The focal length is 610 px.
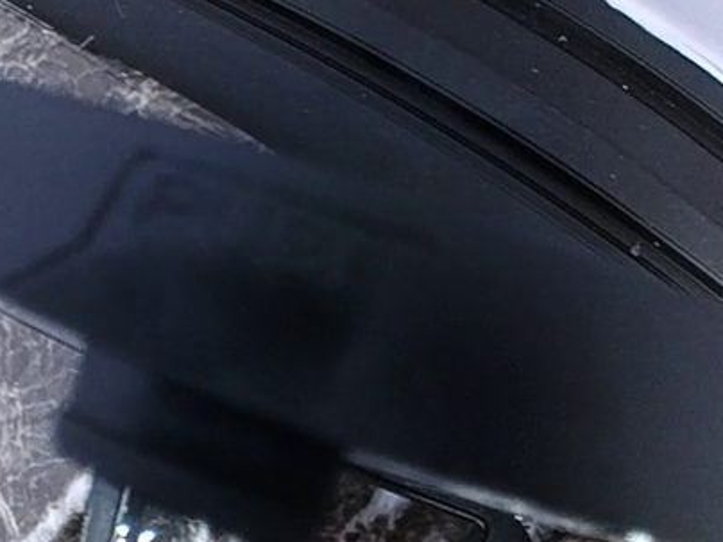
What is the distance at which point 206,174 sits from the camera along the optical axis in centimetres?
9.8

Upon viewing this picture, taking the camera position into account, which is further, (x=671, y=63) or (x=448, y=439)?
(x=671, y=63)

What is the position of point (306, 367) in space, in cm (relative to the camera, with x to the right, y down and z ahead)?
(-0.8, 1.5, 9.2)

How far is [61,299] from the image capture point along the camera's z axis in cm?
10.1

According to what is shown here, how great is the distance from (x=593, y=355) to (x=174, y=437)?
70mm

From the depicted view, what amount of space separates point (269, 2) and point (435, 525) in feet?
0.34

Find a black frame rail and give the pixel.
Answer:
(383, 110)

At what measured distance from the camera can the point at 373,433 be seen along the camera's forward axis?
0.09m

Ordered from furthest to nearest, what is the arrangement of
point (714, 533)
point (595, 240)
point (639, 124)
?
point (639, 124) → point (595, 240) → point (714, 533)

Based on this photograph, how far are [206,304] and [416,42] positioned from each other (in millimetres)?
61

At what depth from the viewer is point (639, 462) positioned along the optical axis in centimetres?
8.9

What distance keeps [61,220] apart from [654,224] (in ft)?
0.35

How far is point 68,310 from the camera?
0.10 metres

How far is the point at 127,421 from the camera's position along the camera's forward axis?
0.327 feet

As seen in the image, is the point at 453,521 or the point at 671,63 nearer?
the point at 453,521

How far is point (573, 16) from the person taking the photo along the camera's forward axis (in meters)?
0.13

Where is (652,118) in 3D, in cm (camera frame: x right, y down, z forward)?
(6.9, -3.6, 13.1)

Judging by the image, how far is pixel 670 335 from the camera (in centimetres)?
9.2
